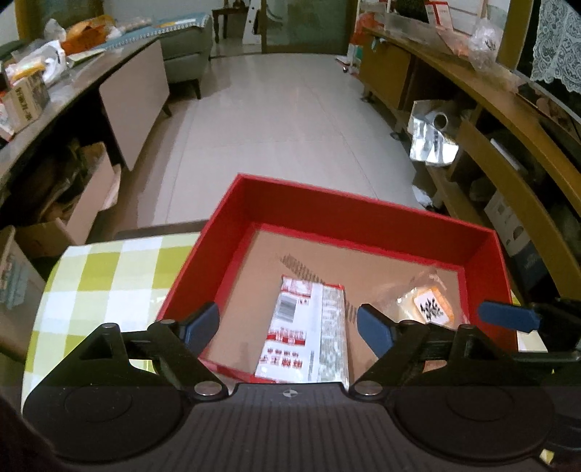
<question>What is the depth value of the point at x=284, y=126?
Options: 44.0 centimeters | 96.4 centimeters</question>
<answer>96.4 centimeters</answer>
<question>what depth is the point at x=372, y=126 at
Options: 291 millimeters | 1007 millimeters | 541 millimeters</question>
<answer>1007 millimeters</answer>
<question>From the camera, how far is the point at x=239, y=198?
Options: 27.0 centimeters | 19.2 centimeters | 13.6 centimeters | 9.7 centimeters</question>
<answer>27.0 centimeters</answer>
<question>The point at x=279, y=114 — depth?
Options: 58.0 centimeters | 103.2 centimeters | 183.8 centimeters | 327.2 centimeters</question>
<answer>103.2 centimeters</answer>
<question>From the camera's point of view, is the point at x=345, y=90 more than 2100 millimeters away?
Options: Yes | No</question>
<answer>No</answer>
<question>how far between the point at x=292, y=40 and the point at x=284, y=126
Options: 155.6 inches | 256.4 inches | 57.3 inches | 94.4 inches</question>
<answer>57.3 inches</answer>
